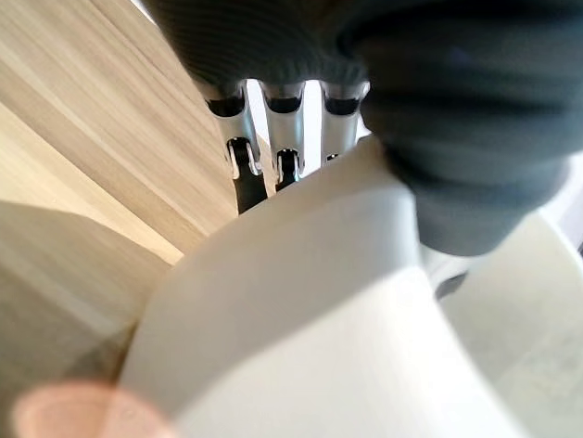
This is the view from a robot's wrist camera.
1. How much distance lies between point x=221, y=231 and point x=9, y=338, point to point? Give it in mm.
About 57 millimeters.
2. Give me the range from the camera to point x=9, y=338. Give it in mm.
About 63 millimeters.
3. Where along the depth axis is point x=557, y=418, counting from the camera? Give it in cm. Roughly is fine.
About 7 centimeters.
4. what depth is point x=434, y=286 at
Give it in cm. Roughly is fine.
About 6 centimeters.
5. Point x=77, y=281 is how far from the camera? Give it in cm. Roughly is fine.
About 8 centimeters.
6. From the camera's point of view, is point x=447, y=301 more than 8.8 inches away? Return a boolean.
False
